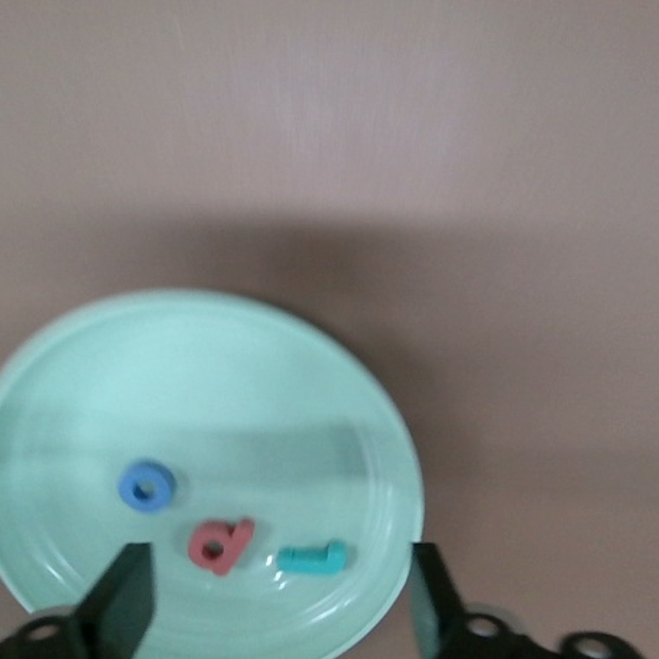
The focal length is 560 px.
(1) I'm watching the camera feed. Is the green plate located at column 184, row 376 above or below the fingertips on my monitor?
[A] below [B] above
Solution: [B] above
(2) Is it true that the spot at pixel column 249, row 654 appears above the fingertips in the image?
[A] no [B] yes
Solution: [A] no
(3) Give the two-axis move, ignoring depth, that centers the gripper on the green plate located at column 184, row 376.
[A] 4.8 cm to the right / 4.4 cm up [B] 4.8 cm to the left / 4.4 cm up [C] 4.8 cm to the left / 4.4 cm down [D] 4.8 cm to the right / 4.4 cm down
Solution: [B] 4.8 cm to the left / 4.4 cm up
